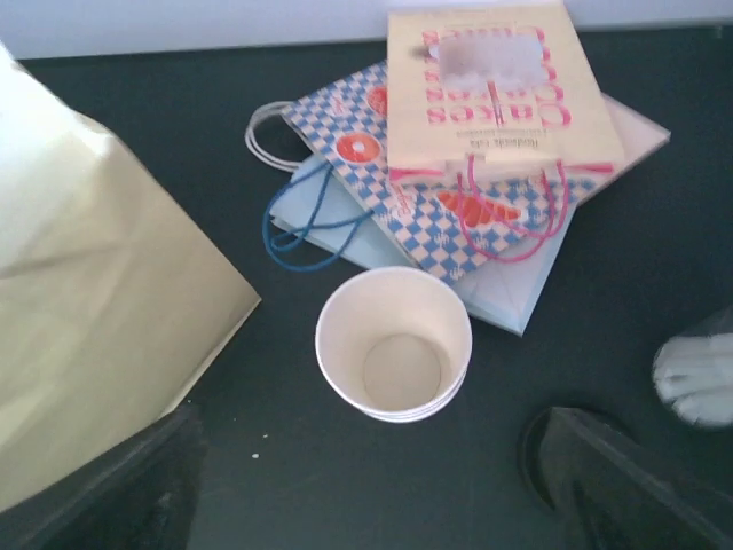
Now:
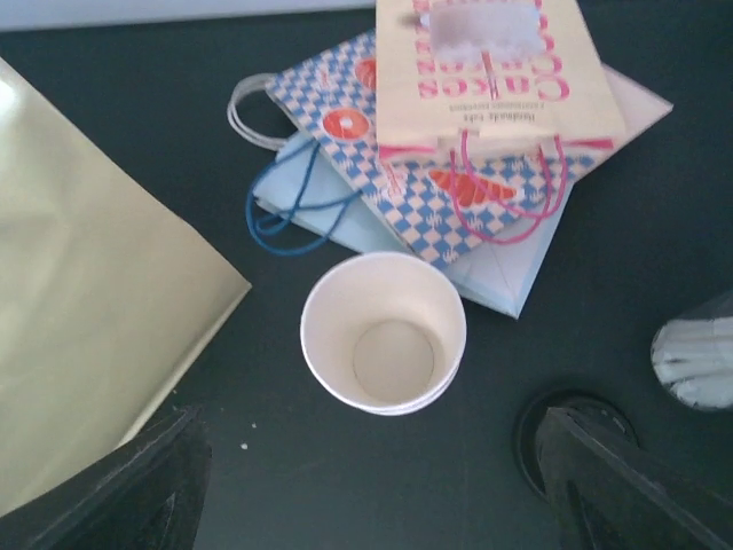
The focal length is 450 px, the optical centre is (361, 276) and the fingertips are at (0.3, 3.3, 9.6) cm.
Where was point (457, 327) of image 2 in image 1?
[463, 341]
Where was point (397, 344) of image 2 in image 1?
[406, 357]
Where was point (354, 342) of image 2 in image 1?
[364, 355]
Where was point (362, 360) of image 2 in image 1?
[371, 372]
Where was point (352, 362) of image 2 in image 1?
[361, 374]
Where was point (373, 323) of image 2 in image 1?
[383, 336]
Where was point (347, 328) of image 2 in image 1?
[358, 339]
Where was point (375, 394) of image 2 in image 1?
[382, 404]
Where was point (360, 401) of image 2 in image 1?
[369, 407]
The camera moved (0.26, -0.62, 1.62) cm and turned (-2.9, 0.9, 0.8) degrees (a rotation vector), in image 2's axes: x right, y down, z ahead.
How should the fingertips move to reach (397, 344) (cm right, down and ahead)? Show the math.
In image 1: (406, 357)
Lens distortion: small
Without the rotation = (406, 357) rotated by (2.9, -0.9, -0.8) degrees = (400, 333)
Disparity in y = 333 - 344 = -11 px
Pixels from centre = 333 - 276 = 57 px
Depth = (focal length × move down - pixels from centre × move ahead) / disparity = (450 × (-0.62) - 57 × 1.62) / (-11) = (-279 - 92.34) / (-11) = -371.34 / (-11) = 33.8 cm
Right of the camera = (x - centre x) × depth / focal length = (397 - 361) × 33.8 / 450 = 2.7 cm
Down from the camera = (y - centre y) × depth / focal length = (344 - 276) × 33.8 / 450 = 5.1 cm
Offset = (right, down, depth) - fingertips = (2.7, 5.1, 33.8) - (0.3, 3.3, 9.6) = (2.4, 1.8, 24.2) cm
If I closed now, would that point be between the fingertips? no
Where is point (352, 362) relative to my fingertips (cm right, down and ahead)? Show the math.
In image 1: (361, 374)
Lens distortion: small
Without the rotation = (361, 374) rotated by (2.9, -0.9, -0.8) degrees = (355, 350)
Disparity in y = 350 - 362 = -12 px
Pixels from centre = 350 - 276 = 74 px
Depth = (focal length × move down - pixels from centre × move ahead) / disparity = (450 × (-0.62) - 74 × 1.62) / (-12) = (-279 - 119.88) / (-12) = -398.88 / (-12) = 33.2 cm
Right of the camera = (x - centre x) × depth / focal length = (352 - 361) × 33.2 / 450 = -0.7 cm
Down from the camera = (y - centre y) × depth / focal length = (362 - 276) × 33.2 / 450 = 6.3 cm
Offset = (right, down, depth) - fingertips = (-0.7, 6.3, 33.2) - (0.3, 3.3, 9.6) = (-1.0, 3.0, 23.6) cm
If I closed now, would that point be between the fingertips? no
